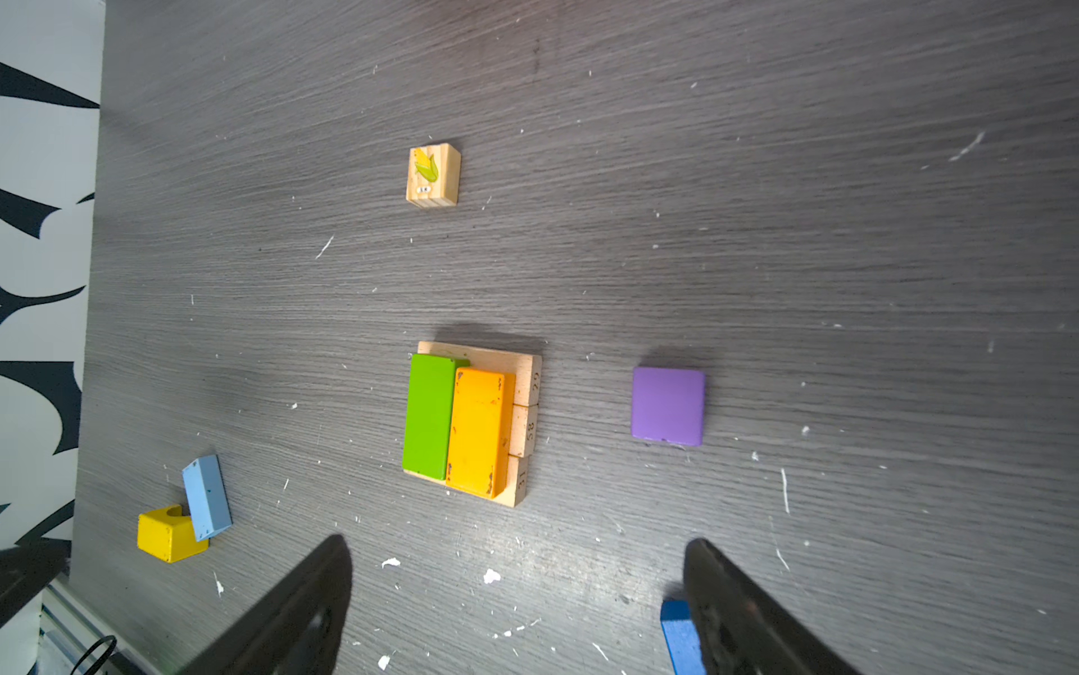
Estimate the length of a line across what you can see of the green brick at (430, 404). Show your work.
Physical size ≈ 6.0 cm
Edges: (417, 473), (440, 357)
Size in the image = √((440 − 417)² + (473 − 357)²) = 118 px
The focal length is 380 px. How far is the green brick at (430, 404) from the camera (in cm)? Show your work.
Distance = focal length × physical size ÷ size in the image = 380 × 6.0 ÷ 118 = 19.3 cm
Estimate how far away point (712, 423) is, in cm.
17.0
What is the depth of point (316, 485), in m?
0.281
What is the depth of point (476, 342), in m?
0.227
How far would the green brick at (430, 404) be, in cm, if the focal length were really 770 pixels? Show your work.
Distance = focal length × physical size ÷ size in the image = 770 × 6.0 ÷ 118 = 39.2 cm
